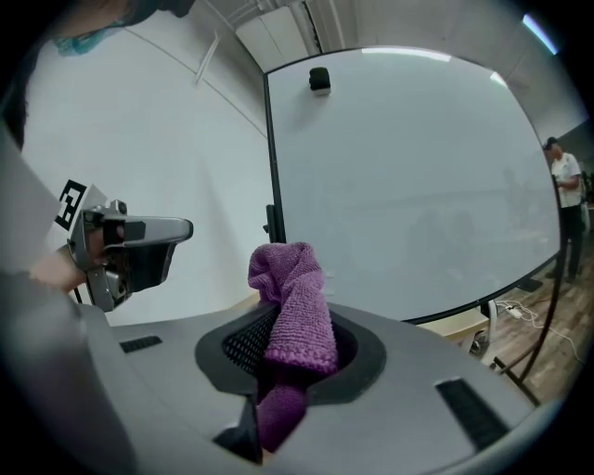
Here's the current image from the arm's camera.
measured depth of the purple cloth seen at (295, 305)	66 millimetres
measured depth of pixel (201, 217)	588 millimetres
measured depth of pixel (192, 288)	498 millimetres
measured depth of pixel (380, 145)	264 millimetres
measured depth of pixel (197, 210)	567 millimetres
measured depth of pixel (337, 155)	297 millimetres
